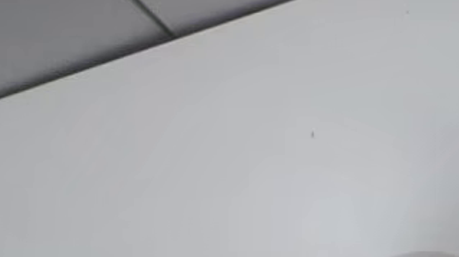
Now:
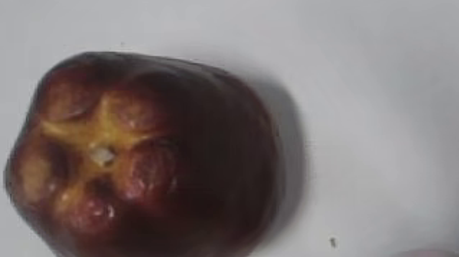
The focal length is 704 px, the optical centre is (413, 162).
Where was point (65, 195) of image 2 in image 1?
out of view
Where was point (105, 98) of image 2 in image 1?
out of view
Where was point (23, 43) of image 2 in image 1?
out of view
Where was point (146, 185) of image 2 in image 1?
out of view
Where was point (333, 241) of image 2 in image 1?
out of view
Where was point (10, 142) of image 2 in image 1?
out of view
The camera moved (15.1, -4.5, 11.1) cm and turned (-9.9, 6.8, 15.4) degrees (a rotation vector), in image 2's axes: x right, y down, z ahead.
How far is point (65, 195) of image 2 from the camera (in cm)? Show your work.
Same point in image 1: out of view, so can't triangulate
Estimated depth ≈ 16.6 cm
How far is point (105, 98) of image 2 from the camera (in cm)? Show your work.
Same point in image 1: out of view, so can't triangulate
Estimated depth ≈ 17.0 cm
